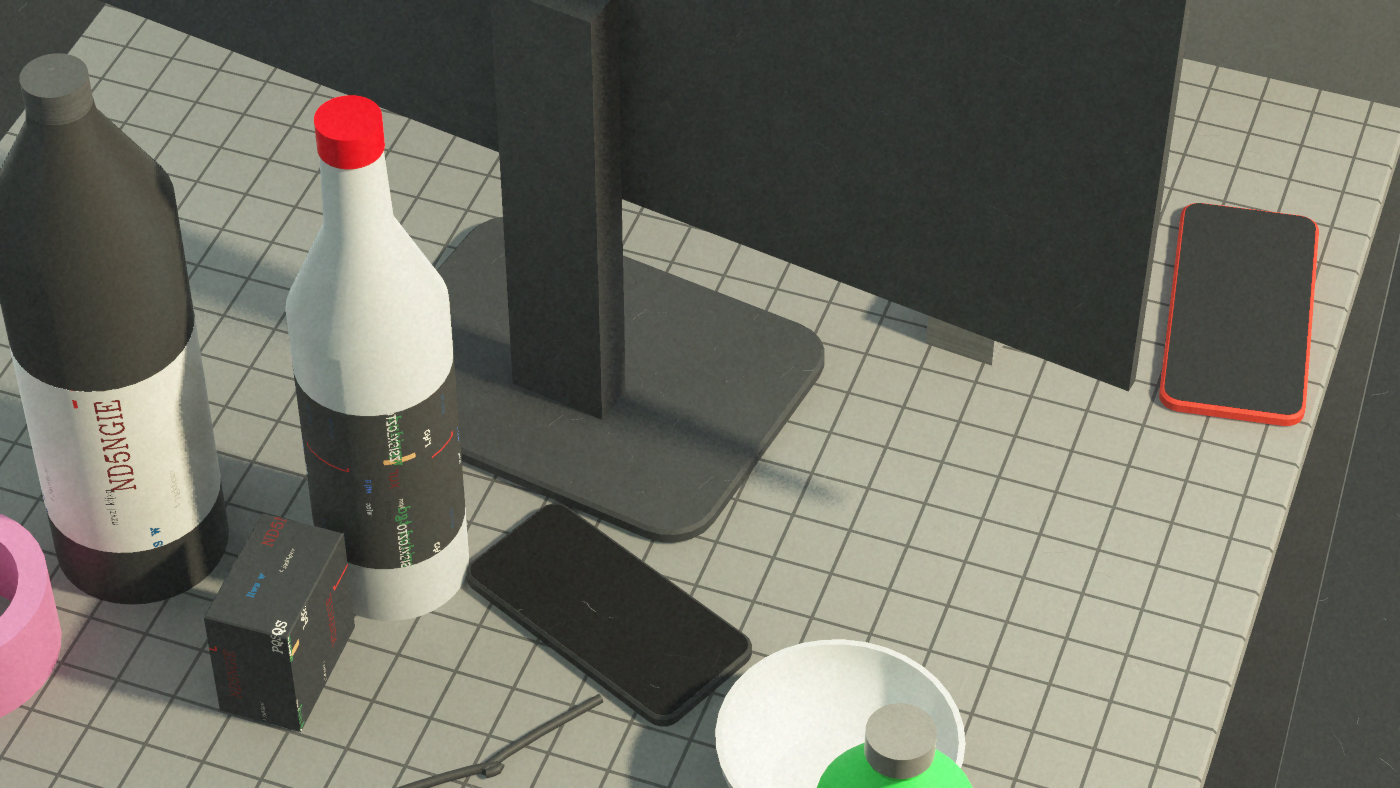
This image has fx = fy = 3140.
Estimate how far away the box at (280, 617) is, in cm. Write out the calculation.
Physical size ≈ 10.2 cm
Edge pixels: (232, 713), (326, 530)
Apparent size = √((326 - 232)² + (713 - 530)²) = 206 px
Depth = focal length × physical size / apparent size = 3140 × 10.2 / 206 = 155.5 cm
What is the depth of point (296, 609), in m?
1.484
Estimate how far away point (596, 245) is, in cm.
156.2
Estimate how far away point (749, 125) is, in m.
1.491
